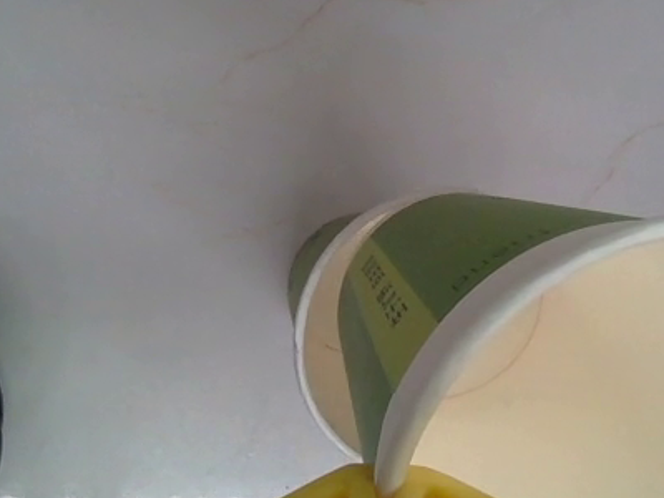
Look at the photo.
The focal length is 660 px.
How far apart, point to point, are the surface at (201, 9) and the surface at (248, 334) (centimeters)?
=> 13.9 cm
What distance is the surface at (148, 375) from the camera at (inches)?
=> 11.2 in
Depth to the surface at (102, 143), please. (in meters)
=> 0.272 m
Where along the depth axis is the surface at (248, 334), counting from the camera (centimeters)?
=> 29.1 cm
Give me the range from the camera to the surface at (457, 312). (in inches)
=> 3.4 in
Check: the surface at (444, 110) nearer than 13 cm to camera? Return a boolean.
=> false
